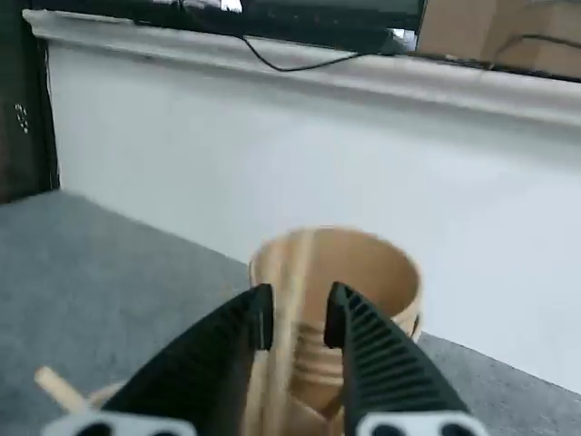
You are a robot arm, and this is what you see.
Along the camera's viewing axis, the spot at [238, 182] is 48.8 centimeters out.
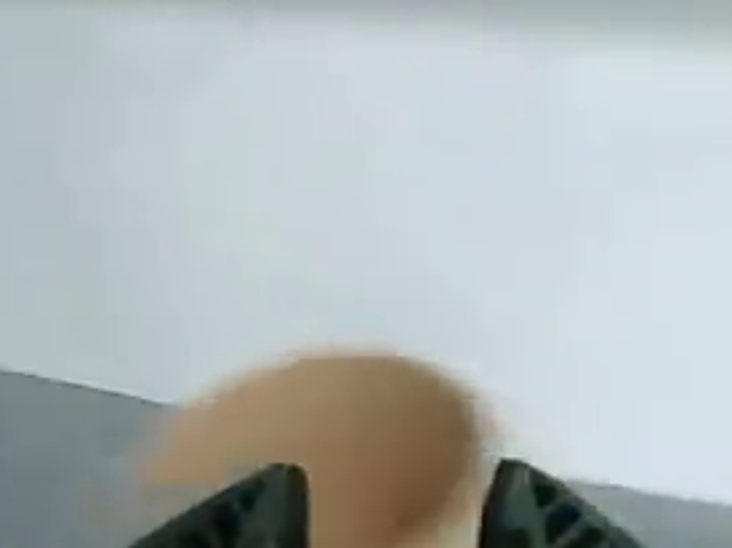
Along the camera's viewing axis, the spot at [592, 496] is 50.3 centimeters out.
